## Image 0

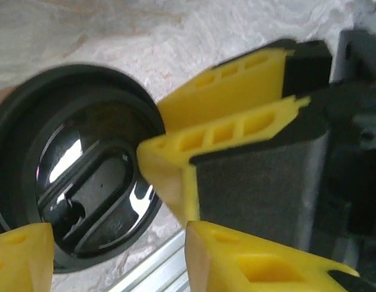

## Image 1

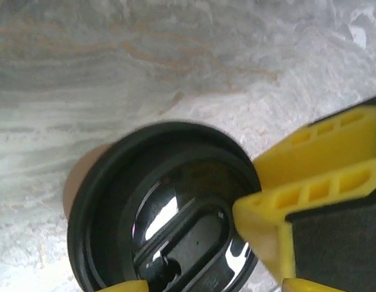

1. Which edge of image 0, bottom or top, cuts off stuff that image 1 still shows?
Top.
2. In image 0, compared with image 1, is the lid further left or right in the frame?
Left.
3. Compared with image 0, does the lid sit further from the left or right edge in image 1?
Left.
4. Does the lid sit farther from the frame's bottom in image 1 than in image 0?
No.
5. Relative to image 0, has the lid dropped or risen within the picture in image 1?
Dropped.
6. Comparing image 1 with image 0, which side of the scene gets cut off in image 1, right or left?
Right.
